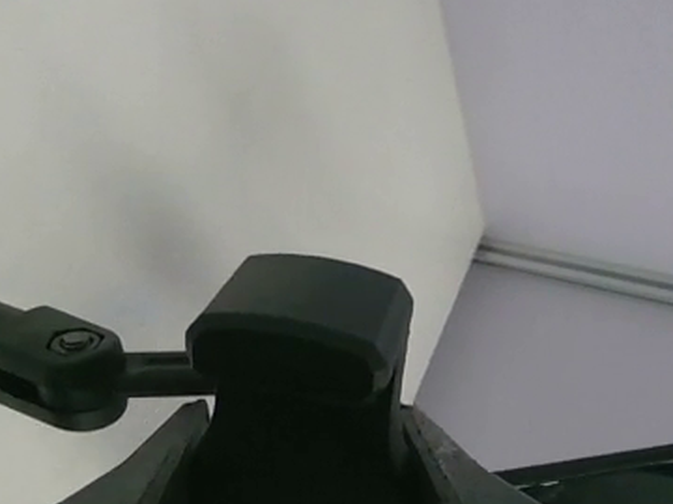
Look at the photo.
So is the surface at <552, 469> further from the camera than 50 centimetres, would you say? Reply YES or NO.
NO.
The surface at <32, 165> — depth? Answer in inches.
12 inches.
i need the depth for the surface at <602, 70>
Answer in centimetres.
66 centimetres.
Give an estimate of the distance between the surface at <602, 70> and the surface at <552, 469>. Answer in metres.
0.49 metres.
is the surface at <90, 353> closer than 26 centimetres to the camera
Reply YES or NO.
YES.
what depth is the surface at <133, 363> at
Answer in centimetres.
16 centimetres.
